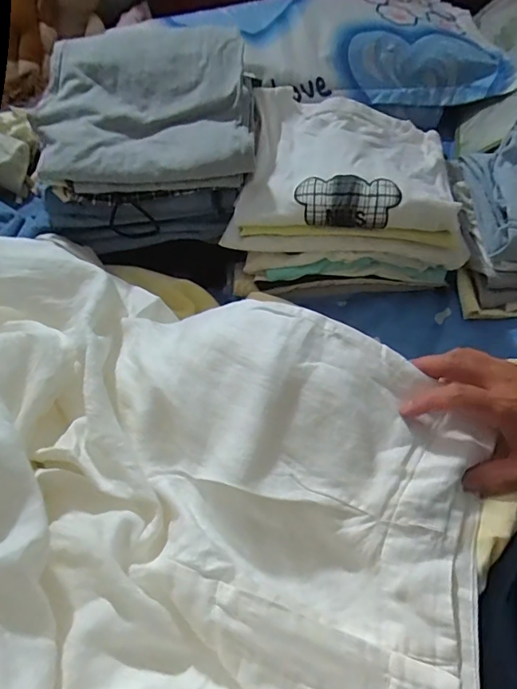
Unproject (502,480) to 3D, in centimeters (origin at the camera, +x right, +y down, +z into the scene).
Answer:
(17.8, 9.9, 33.6)

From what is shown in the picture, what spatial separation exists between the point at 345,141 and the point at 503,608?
502 millimetres

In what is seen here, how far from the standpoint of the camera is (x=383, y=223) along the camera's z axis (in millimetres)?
516

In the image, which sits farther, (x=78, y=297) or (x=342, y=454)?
(x=78, y=297)

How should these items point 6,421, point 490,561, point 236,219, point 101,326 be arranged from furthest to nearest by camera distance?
1. point 236,219
2. point 101,326
3. point 6,421
4. point 490,561

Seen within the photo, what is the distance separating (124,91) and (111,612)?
1.818ft

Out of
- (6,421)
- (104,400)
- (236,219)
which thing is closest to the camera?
(6,421)

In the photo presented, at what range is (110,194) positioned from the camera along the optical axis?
1.796 feet

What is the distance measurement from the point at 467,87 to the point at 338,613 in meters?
0.817

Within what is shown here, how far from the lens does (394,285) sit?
62.3 centimetres

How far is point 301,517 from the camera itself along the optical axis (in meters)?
0.348

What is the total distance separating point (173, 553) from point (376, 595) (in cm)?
15.1

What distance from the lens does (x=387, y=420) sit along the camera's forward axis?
36.3cm

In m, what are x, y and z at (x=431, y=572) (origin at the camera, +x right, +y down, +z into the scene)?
(0.119, 0.157, 0.316)

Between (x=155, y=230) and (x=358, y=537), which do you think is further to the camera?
(x=155, y=230)

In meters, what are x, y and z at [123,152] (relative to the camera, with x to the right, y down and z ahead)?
(-0.158, -0.224, 0.536)

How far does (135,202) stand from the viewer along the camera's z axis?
56.0 cm

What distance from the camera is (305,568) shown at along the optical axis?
35.0cm

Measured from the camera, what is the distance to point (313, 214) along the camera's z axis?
1.702 ft

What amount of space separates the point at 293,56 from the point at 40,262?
1.763 feet

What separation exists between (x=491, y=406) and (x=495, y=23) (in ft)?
2.754

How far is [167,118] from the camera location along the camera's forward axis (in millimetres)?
553

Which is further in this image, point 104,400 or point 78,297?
point 78,297
